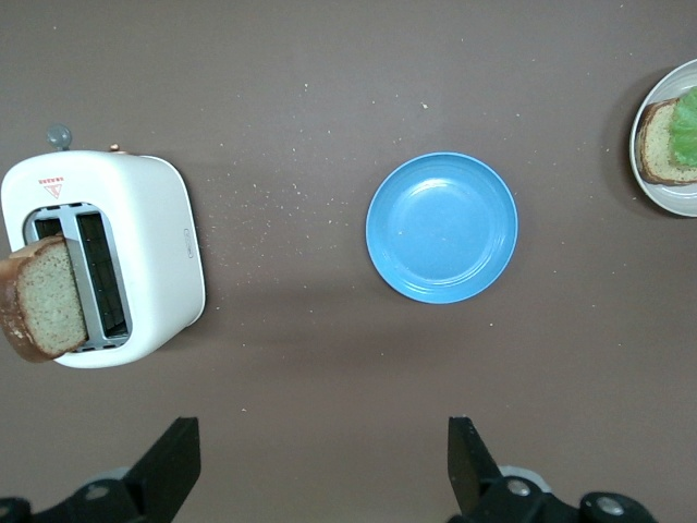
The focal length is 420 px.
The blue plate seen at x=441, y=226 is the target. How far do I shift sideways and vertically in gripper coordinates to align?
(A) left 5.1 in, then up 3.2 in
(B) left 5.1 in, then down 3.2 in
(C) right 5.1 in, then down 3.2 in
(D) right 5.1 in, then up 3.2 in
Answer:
D
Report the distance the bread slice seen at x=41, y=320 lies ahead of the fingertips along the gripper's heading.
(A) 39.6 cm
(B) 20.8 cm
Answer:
B
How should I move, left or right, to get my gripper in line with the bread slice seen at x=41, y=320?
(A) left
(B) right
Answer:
A
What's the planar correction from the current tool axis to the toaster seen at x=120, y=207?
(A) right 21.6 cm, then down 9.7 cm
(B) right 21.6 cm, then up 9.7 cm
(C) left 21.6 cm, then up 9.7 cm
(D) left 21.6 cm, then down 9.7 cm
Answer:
C
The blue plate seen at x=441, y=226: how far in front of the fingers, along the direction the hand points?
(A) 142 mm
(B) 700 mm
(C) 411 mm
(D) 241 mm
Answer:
C
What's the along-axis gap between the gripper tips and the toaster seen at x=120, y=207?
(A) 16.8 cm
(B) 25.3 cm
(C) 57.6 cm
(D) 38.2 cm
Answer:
B
